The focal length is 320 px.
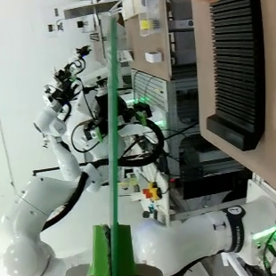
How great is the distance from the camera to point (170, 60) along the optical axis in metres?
1.691

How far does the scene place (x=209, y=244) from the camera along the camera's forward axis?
78.4 centimetres

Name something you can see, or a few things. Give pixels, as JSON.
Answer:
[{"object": "PCB", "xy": [114, 128]}]

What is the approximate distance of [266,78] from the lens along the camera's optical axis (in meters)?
0.565

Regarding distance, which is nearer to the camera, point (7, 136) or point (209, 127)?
point (209, 127)

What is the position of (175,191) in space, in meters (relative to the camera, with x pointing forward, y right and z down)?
(2.415, 0.292, 0.407)

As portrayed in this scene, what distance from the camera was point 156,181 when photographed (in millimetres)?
2218

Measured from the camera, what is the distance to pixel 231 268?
1.006 metres

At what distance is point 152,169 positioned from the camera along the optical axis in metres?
2.306

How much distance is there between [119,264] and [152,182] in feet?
7.107

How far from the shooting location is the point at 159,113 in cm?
199.6

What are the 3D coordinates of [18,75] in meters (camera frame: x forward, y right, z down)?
(4.599, -1.805, -0.978)

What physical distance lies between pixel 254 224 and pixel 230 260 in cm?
29.4

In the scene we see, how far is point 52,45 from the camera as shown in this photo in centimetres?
460.6

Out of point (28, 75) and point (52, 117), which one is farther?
point (28, 75)

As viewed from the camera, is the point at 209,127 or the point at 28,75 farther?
the point at 28,75

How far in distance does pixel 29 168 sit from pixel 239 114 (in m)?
4.855

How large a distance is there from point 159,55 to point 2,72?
3.538 metres
